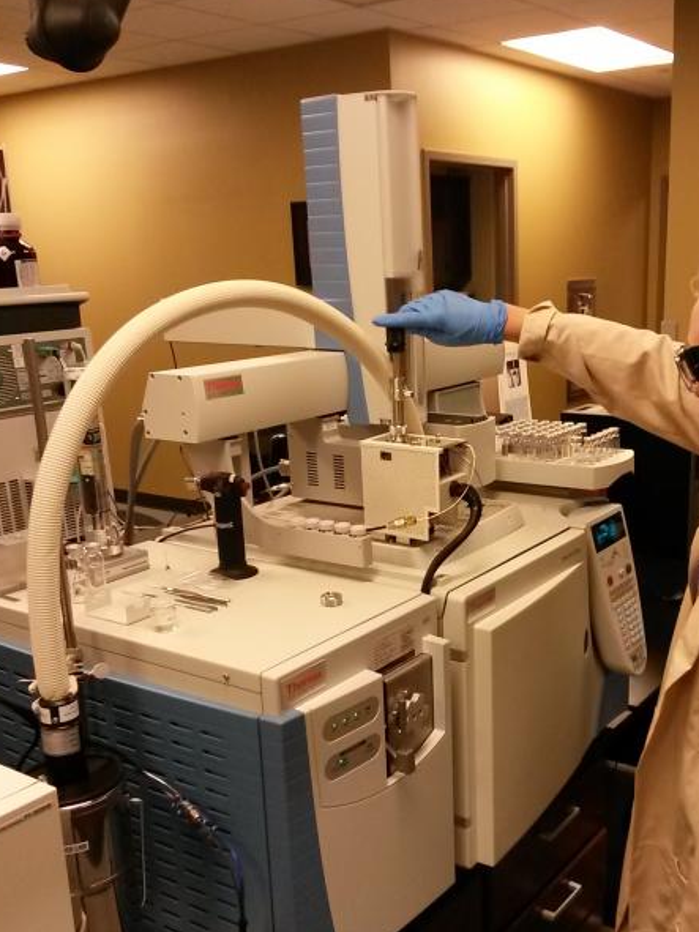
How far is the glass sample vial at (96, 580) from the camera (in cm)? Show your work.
Edges: (92, 542), (97, 610)
Physical span ≈ 9.4 cm
Span in the image = sqrt((97 - 92)^2 + (610 - 542)^2) = 68 px
Focal length ≈ 1000 px
Depth = focal length * physical span / span in the image = 1000 * 9.4 / 68 = 138.2 cm
